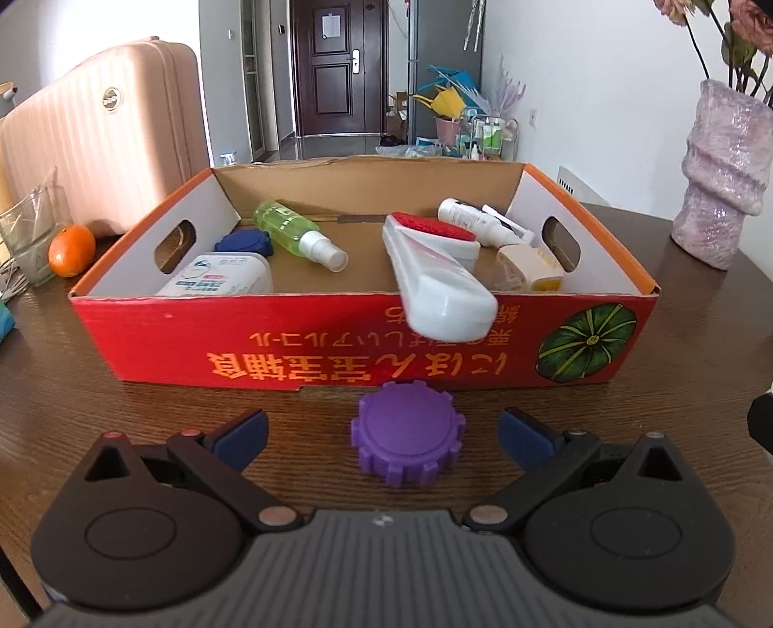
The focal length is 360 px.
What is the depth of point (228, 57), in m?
2.118
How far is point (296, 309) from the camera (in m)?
0.148
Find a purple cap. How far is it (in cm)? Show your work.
Location: (406, 430)
Opposite edges: (351, 436), (463, 432)
Size in pixels = √((463 - 351)² + (436 - 432)²) = 112 px
Real size ≈ 5.1 cm
Distance from the camera = focal length · real size / size in pixels = 360 · 5.1 / 112 = 16.4 cm
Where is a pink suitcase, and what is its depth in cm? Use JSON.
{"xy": [119, 127], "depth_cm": 25.9}
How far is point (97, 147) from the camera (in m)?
0.267
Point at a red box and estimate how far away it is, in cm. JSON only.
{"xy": [339, 328], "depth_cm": 15.6}
